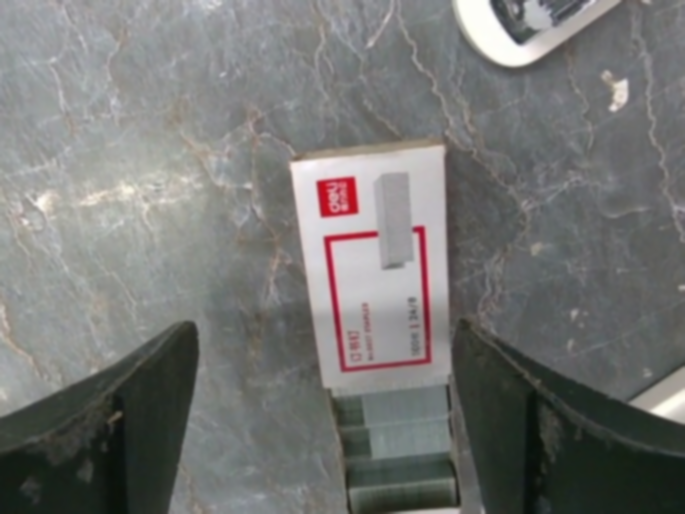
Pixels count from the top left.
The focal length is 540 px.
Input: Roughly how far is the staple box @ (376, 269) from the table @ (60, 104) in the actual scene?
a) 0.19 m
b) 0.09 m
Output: b
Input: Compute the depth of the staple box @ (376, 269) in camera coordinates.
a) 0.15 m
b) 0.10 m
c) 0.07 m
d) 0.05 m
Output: a
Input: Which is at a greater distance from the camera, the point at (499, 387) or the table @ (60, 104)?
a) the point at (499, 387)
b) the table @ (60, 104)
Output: b
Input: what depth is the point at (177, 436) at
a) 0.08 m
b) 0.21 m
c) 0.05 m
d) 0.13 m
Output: d
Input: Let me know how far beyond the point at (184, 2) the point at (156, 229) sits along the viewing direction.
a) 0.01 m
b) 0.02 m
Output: b
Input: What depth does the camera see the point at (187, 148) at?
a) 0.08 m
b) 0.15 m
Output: b
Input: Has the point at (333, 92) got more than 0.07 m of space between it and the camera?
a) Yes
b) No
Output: a
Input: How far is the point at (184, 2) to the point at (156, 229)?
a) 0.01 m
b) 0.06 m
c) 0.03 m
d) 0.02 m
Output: b
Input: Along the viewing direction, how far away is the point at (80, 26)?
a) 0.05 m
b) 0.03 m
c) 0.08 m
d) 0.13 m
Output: d
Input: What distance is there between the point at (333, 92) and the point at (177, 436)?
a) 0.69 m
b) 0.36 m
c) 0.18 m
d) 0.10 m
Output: d
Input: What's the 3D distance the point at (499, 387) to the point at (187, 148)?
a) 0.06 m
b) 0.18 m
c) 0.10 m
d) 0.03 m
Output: c
